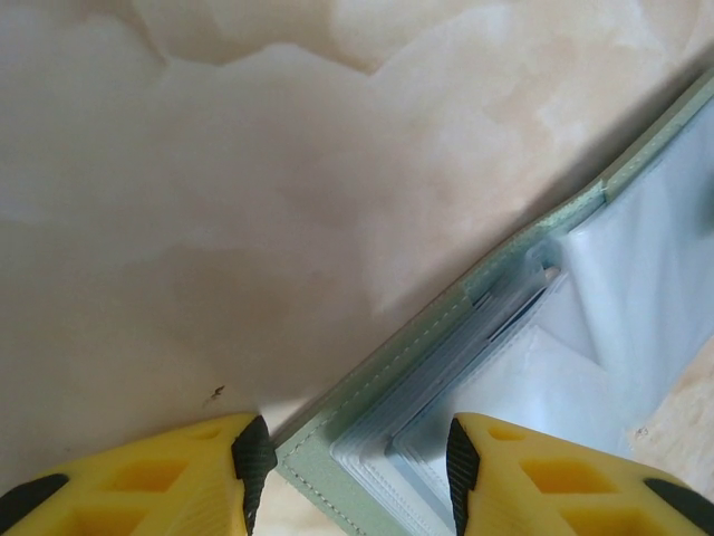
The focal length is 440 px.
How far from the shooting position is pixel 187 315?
0.076m

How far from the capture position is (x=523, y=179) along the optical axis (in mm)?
101

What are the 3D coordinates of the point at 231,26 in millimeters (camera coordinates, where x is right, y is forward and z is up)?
(-18, 65, 36)

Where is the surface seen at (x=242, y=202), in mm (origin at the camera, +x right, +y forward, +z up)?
(-18, 74, 12)

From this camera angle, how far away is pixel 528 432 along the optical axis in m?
0.078

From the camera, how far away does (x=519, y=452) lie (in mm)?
71

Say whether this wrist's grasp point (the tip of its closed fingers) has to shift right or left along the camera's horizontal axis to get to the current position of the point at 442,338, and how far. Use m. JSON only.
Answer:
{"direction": "right", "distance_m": 0.021}

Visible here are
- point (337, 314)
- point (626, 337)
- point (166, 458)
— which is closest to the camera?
point (166, 458)

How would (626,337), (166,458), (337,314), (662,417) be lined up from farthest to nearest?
(662,417) → (626,337) → (337,314) → (166,458)

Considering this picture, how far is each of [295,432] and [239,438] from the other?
0.065ft

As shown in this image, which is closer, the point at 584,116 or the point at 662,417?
the point at 584,116

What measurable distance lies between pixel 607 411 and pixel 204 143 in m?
0.146

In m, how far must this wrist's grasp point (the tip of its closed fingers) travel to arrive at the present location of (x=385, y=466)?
0.024

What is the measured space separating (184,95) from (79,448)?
0.062 metres

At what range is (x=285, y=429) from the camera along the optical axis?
0.308 feet

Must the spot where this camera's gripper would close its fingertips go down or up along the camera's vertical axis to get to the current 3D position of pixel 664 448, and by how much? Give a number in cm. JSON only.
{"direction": "down", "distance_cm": 4.5}

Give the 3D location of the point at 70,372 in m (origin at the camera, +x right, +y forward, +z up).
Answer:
(-0.045, 0.071, -0.016)

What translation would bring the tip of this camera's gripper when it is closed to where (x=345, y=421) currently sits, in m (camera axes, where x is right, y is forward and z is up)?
(-0.002, 0.006, 0.000)

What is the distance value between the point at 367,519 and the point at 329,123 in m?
0.101

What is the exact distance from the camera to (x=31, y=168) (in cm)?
6.0

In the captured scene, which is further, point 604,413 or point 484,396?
point 604,413

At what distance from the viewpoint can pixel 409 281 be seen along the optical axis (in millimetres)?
96

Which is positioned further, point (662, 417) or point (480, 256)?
point (662, 417)

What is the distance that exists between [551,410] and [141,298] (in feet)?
0.357

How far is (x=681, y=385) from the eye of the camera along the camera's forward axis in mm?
181

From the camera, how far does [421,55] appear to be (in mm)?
80
